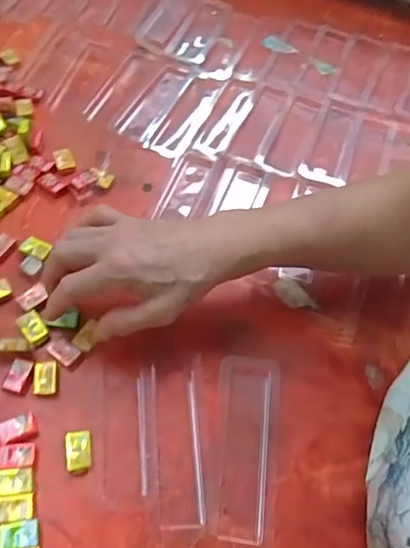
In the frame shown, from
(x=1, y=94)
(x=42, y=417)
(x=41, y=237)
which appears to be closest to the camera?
(x=42, y=417)

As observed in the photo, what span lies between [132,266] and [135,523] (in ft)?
0.574

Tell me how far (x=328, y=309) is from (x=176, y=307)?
0.155 metres

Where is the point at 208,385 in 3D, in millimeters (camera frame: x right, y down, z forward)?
(3, 86, 373)

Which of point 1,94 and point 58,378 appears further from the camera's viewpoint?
point 1,94

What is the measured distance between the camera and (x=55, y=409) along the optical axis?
34.9cm

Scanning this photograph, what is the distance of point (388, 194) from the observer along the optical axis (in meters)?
0.386

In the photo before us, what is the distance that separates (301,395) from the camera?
0.378m

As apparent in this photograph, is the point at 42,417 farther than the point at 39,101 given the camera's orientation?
No

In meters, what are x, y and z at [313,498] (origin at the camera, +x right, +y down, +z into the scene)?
(0.076, 0.159, 0.341)

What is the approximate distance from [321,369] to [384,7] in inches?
21.59

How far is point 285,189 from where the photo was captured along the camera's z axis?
0.498 meters

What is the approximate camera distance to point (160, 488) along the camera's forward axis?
334 mm

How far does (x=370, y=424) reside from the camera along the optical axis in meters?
0.379

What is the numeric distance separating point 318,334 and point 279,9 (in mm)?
561

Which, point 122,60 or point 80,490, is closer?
point 80,490

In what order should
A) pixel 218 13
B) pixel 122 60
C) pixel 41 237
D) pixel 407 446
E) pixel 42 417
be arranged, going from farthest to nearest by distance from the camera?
1. pixel 218 13
2. pixel 122 60
3. pixel 41 237
4. pixel 42 417
5. pixel 407 446

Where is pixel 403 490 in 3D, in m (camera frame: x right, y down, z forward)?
(0.116, 0.128, 0.288)

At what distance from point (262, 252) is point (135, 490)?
190mm

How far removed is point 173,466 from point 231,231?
173 millimetres

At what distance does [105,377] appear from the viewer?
0.367 metres

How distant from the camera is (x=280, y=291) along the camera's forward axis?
43.4 cm

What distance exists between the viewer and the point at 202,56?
0.639 metres
